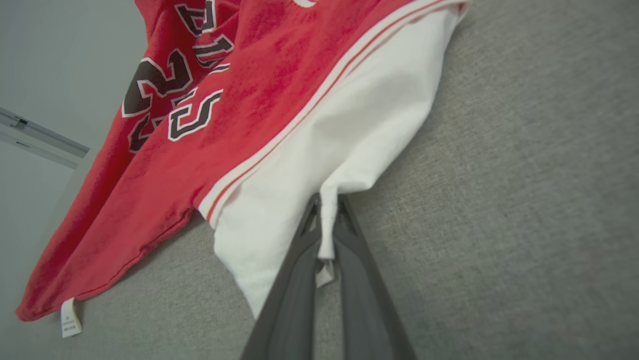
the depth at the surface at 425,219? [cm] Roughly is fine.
10cm
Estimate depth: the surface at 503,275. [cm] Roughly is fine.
8cm
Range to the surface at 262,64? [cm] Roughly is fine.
16cm
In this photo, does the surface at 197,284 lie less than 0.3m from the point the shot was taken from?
Yes
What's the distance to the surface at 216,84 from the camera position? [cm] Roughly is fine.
19cm
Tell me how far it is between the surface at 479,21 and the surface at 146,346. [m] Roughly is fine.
0.26m
